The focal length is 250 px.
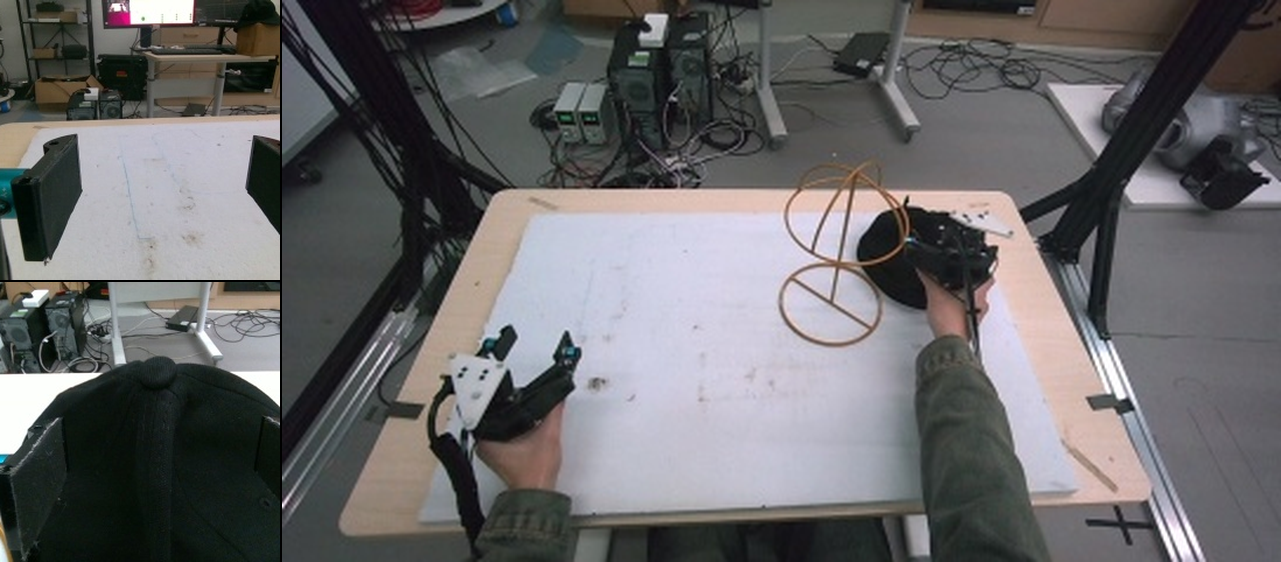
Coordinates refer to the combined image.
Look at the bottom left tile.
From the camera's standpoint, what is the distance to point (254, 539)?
126 mm

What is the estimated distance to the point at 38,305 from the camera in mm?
1373

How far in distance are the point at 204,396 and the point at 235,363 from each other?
166.4 centimetres

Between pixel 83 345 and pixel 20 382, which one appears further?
pixel 83 345

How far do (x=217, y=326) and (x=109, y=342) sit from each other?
0.889 m

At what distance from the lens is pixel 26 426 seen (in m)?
0.247

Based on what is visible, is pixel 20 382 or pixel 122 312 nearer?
pixel 20 382

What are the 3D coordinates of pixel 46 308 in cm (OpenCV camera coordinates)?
(-53.6, -65.0, 143.1)

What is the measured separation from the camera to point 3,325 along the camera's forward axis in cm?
129.6

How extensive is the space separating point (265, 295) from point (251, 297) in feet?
0.363

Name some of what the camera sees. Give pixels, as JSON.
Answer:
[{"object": "black cap", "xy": [161, 457]}]

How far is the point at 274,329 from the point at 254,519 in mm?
2233

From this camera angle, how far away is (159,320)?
2.162m

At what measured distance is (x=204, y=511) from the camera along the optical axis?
11.1 cm

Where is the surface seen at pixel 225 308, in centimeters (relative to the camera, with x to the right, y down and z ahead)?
(76.6, -101.8, 227.1)

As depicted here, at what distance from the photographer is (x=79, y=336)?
64.77 inches

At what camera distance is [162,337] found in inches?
75.54

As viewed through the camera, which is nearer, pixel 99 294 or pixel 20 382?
pixel 20 382
